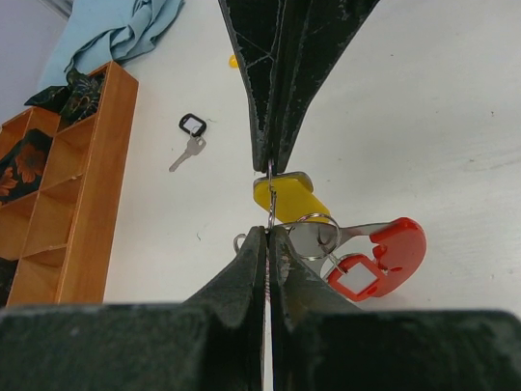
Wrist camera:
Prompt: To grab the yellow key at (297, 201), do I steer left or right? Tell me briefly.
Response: Right.

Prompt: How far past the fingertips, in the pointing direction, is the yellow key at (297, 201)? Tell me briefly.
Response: 0.4 inches.

